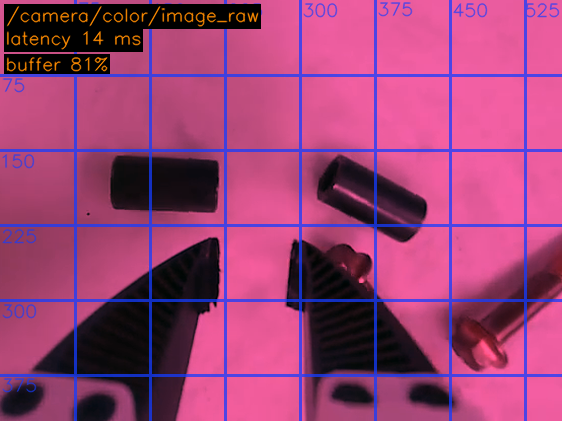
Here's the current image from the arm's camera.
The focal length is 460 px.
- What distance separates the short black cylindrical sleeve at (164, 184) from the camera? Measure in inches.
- 5.6 in
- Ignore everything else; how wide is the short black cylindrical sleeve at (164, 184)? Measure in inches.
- 0.7 in
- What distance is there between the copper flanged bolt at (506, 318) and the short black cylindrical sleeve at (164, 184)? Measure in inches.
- 4.9 in
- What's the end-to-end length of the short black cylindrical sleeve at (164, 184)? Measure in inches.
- 1.3 in
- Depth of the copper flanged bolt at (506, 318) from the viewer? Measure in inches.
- 6.1 in
